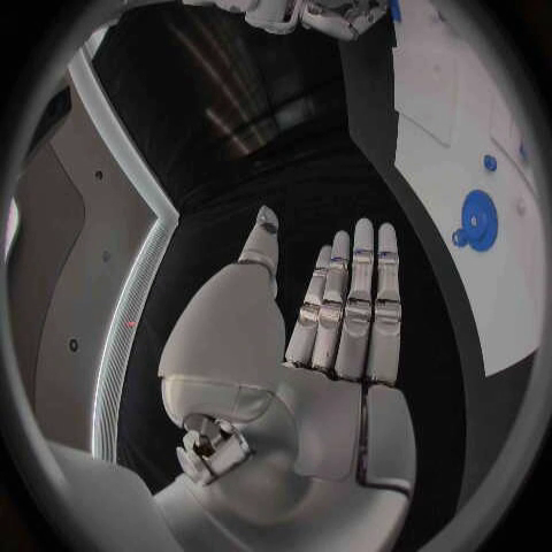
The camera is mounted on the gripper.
Q1. What is the depth value of the surface at (229, 198), in centimetres? A rough figure will do. Number only.
A1. 122

Q2. The surface at (231, 216) is how far from the surface at (291, 286), in centimetres? A rough figure will do. Number only.
A2. 68

Q3. In this image, is the surface at (231, 216) over 210 cm away from the camera? Yes or no?
A3. No

Q4. What's the camera depth reading for the surface at (291, 286), in centimetres? A rough figure will do. Number only.
A4. 74

Q5. Is the surface at (227, 240) nearer to the camera than the surface at (288, 307), or the other way round?
A5. surface at (288, 307)

Q6. Taking depth into account, what's the distance between the surface at (247, 216) and the surface at (227, 240), in centimetres? A rough figure will do. Number only.
A6. 19

